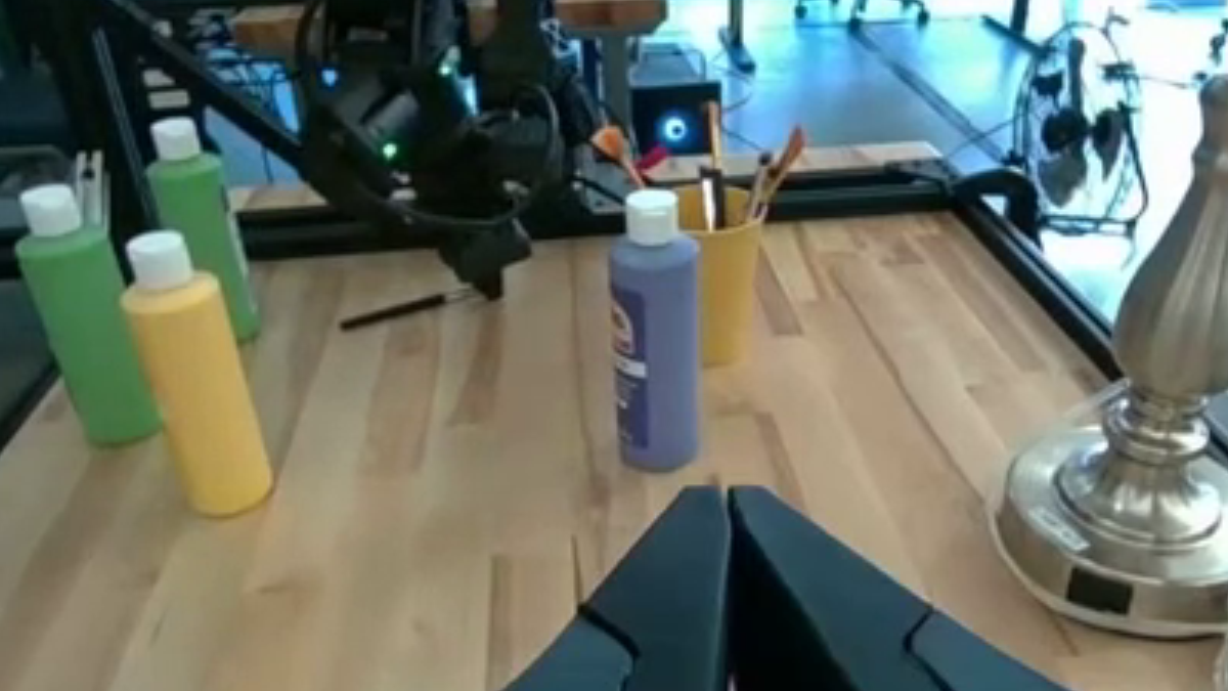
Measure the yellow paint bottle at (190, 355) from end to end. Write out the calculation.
True size ≈ 16.2 cm
Edges: (150, 235), (241, 509)
Size in the image = √((241 - 150)² + (509 - 235)²) = 289 px
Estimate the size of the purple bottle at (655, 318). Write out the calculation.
True size ≈ 16.3 cm
Edges: (655, 191), (655, 468)
Size in the image = 468 - 191 = 277 px
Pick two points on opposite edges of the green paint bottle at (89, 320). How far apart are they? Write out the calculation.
True size ≈ 16.3 cm
Edges: (40, 189), (134, 440)
Size in the image = √((134 - 40)² + (440 - 189)²) = 268 px
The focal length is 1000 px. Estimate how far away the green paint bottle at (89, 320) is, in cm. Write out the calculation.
Depth = focal length · true size / size in the image = 1000 · 16.3 / 268 = 60.8 cm
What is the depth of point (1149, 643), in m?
0.46
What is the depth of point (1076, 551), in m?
0.47
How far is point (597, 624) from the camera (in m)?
0.07
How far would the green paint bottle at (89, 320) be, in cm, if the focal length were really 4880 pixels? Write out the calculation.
Depth = focal length · true size / size in the image = 4880 · 16.3 / 268 = 296.8 cm
